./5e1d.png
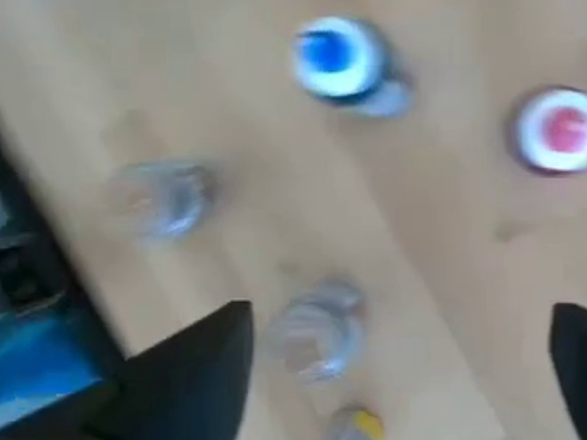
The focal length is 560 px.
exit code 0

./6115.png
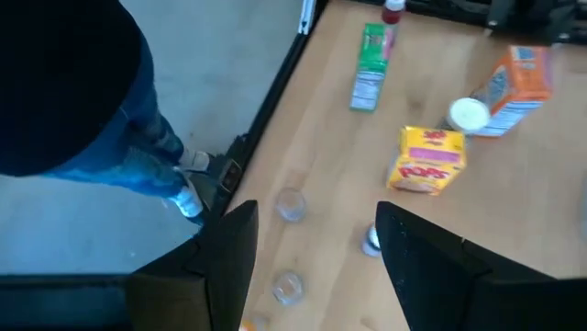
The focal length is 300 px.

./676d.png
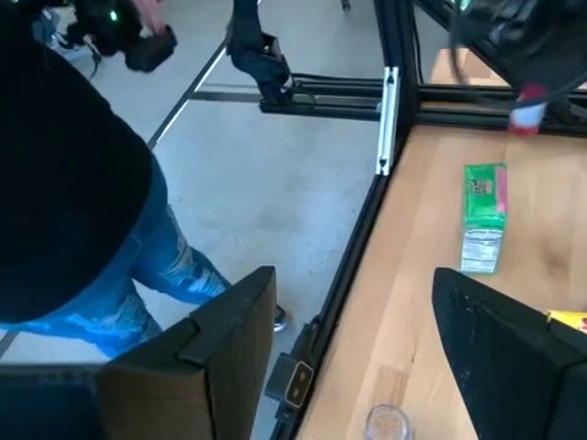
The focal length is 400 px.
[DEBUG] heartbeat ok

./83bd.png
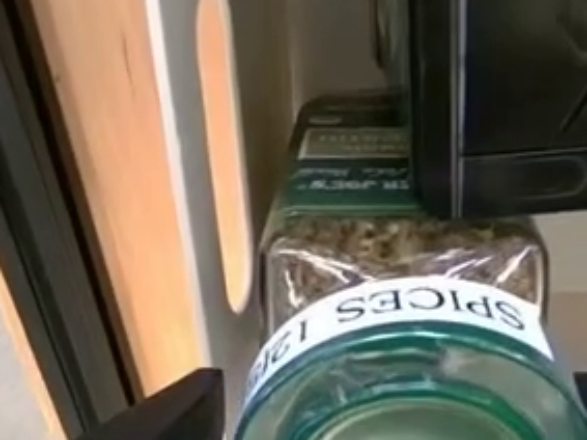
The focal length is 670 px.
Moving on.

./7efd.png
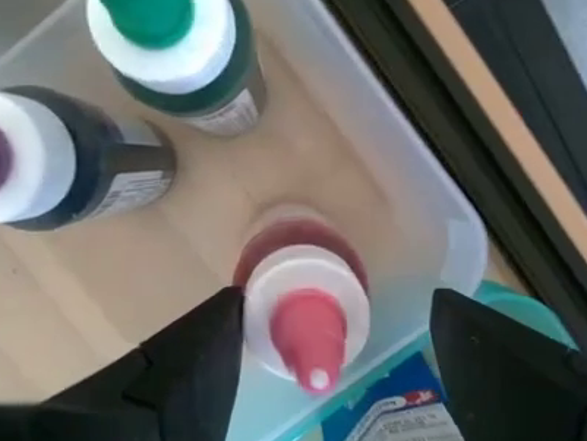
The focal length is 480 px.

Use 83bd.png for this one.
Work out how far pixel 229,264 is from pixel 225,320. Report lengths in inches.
0.5 inches
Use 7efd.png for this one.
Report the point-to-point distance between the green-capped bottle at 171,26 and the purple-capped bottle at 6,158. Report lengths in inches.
1.6 inches
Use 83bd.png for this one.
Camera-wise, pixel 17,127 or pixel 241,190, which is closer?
pixel 241,190
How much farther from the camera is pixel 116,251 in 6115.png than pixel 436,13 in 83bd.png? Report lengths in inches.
48.8 inches
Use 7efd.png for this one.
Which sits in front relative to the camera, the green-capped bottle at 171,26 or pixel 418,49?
the green-capped bottle at 171,26
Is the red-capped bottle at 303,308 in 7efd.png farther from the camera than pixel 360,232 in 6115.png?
no
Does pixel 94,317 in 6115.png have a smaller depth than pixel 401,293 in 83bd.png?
yes
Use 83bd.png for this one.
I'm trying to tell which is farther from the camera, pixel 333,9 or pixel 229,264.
pixel 333,9
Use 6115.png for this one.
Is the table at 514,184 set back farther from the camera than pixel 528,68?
yes
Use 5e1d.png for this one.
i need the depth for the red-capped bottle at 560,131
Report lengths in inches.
7.0 inches
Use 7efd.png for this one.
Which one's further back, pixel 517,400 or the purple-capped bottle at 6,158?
the purple-capped bottle at 6,158
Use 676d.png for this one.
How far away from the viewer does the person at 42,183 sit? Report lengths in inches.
21.1 inches
